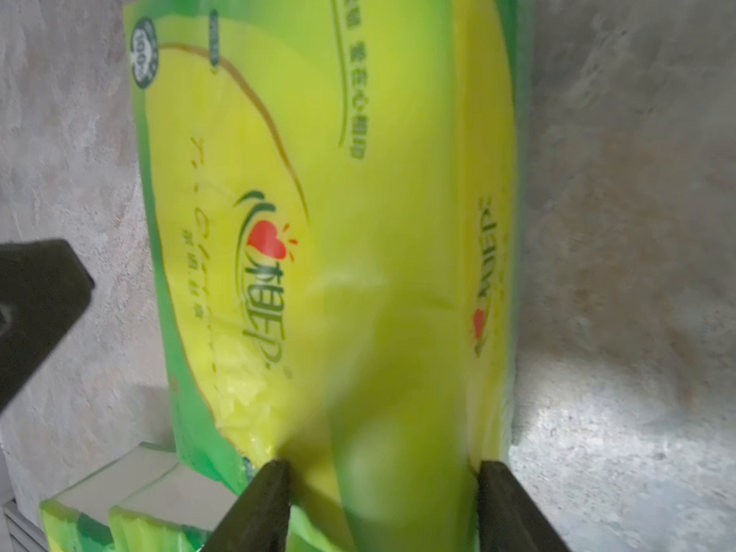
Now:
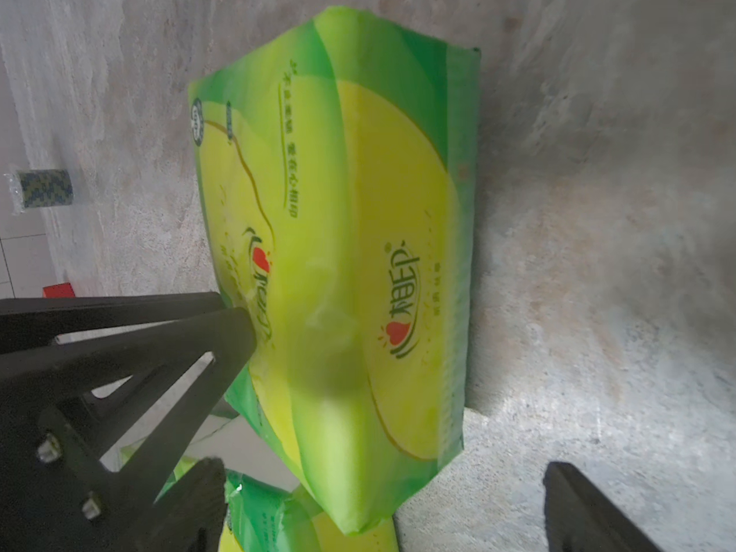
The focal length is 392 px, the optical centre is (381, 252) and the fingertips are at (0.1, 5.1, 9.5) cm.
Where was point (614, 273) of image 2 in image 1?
[688, 248]
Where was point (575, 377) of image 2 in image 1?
[633, 379]
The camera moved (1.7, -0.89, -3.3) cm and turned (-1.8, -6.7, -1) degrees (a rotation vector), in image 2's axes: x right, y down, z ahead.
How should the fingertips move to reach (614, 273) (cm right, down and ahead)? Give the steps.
Match in image 1: (688, 248)
Lens distortion: small
Without the rotation = (688, 248) rotated by (1.8, 6.7, 1) degrees = (770, 241)
Parallax in x = 770 − 614 = 156 px
Pixels from centre = 770 − 381 = 389 px
Depth = (focal length × move right − pixels from centre × move ahead) ÷ parallax = (392 × 1.7 − 389 × (-3.3)) ÷ 156 = (666.4 − (-1283.7)) ÷ 156 = 1950.1 ÷ 156 = 12.5 cm
Right of the camera = (x − centre x) × depth ÷ focal length = (614 − 381) × 12.5 ÷ 392 = 7.4 cm
Down from the camera = (y − centre y) × depth ÷ focal length = (273 − 252) × 12.5 ÷ 392 = 0.7 cm
Offset = (right, down, depth) − fingertips = (7.4, 0.7, 12.5) − (0.1, 5.1, 9.5) = (7.3, -4.4, 3.0) cm
If I closed now, would that point be between the fingertips? no
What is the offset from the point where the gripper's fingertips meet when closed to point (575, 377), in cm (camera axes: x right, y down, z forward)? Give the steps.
Match in image 1: (633, 379)
Lens distortion: small
Without the rotation = (633, 379) rotated by (1.8, 6.7, 1) degrees = (698, 381)
Parallax in x = 698 − 575 = 123 px
Pixels from centre = 698 − 381 = 317 px
Depth = (focal length × move right − pixels from centre × move ahead) ÷ parallax = (392 × 1.7 − 317 × (-3.3)) ÷ 123 = (666.4 − (-1046.1)) ÷ 123 = 1712.5 ÷ 123 = 13.9 cm
Right of the camera ≈ 6.9 cm
Down from the camera ≈ 4.2 cm
Offset = (right, down, depth) − fingertips = (6.9, 4.2, 13.9) − (0.1, 5.1, 9.5) = (6.8, -0.9, 4.4) cm
If I closed now, would that point be between the fingertips? no
